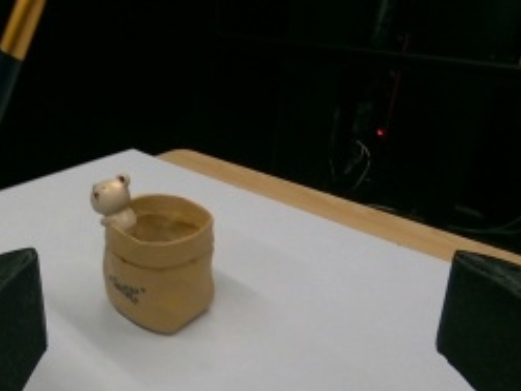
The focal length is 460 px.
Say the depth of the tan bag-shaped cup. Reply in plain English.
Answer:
It's 29.3 cm away.
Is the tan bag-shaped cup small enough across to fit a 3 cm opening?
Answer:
nope
